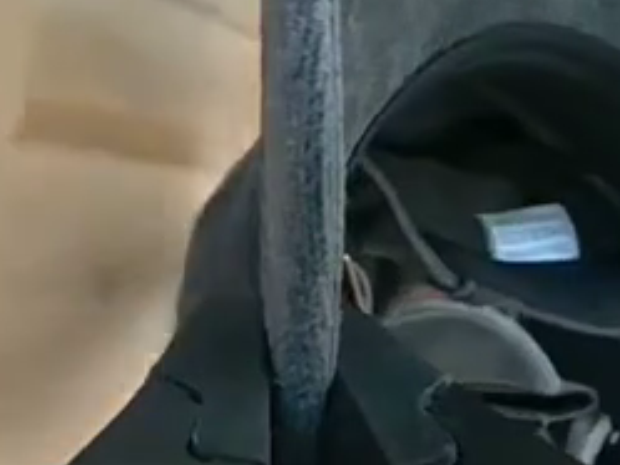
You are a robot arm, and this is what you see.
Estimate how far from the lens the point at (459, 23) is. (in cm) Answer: about 15.8 cm
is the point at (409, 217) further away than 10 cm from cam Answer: yep
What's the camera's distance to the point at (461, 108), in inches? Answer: about 7.0 in
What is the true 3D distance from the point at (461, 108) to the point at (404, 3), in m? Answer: about 0.035 m
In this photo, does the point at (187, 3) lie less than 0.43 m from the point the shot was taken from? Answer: yep
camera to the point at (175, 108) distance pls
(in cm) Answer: about 21.8 cm
